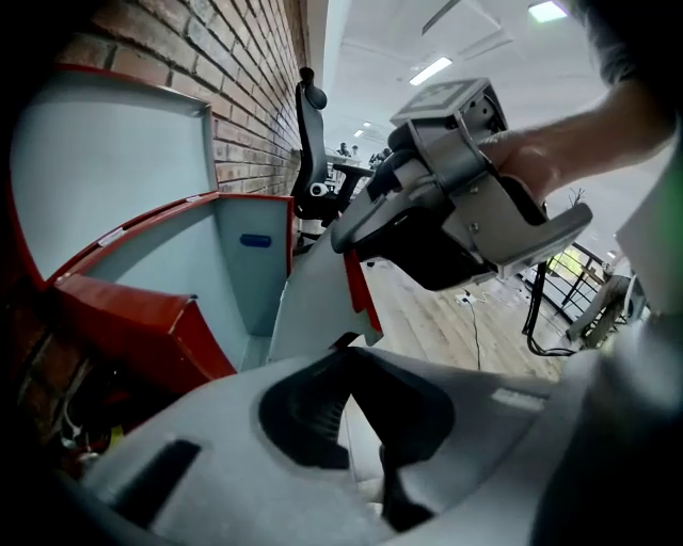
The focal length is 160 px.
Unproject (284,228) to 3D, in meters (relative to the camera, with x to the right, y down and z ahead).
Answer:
(-0.135, -0.089, 0.337)

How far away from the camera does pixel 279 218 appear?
322 millimetres

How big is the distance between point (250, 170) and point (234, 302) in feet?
1.652

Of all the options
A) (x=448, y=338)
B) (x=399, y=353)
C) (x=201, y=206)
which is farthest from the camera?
(x=448, y=338)

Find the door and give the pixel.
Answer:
[316,309]

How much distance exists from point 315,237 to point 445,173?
1213mm

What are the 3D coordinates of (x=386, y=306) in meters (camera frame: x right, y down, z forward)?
(0.231, 0.213, 0.876)

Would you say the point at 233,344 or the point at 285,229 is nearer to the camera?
the point at 285,229

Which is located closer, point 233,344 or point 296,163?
point 233,344

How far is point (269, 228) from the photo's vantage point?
338 millimetres

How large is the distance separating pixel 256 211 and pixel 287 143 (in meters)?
1.059

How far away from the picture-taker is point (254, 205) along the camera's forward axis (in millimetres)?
299

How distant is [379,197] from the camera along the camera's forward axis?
4.21 inches

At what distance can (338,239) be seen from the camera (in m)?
0.147

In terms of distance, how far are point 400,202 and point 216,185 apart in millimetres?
389

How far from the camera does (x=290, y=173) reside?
51.45 inches

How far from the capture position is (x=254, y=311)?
474 millimetres

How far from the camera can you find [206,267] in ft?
0.937
